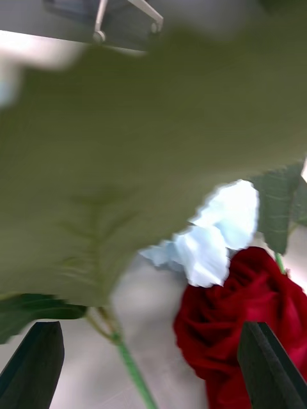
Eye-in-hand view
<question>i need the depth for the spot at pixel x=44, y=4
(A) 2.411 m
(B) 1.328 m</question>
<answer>B</answer>
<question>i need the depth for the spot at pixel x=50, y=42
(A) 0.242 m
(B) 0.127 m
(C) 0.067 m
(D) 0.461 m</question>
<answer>A</answer>
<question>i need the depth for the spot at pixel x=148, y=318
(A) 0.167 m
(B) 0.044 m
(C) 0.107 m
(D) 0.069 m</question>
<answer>A</answer>
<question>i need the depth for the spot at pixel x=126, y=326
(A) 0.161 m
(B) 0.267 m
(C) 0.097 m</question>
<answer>A</answer>
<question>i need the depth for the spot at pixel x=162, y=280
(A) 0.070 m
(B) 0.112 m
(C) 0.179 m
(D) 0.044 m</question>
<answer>C</answer>
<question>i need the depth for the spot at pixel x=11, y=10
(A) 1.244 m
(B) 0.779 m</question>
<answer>A</answer>
